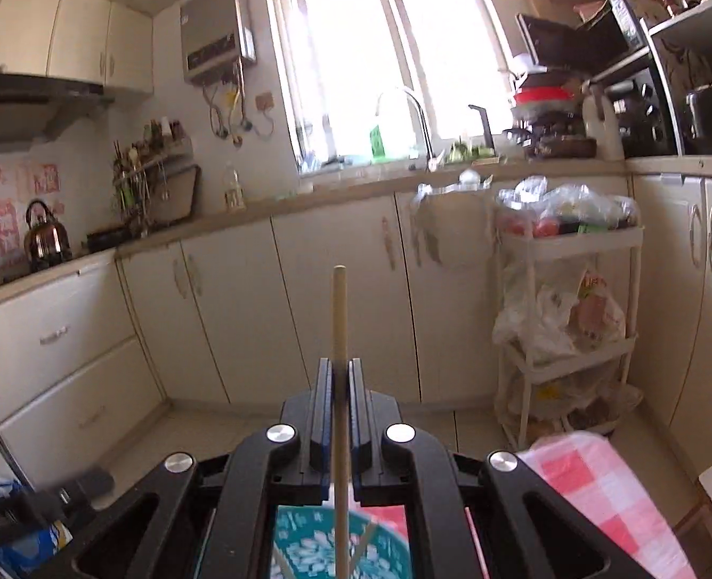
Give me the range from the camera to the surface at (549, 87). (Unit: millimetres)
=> 855
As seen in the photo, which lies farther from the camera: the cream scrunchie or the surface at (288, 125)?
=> not in frame
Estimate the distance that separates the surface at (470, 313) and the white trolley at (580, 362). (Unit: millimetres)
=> 357
